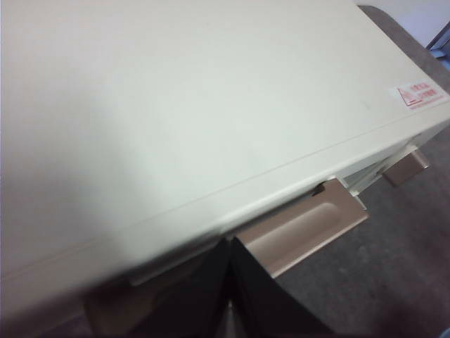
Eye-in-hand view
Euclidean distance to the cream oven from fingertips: 0.073 m
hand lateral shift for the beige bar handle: right 0.037 m
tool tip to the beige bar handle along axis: 0.030 m
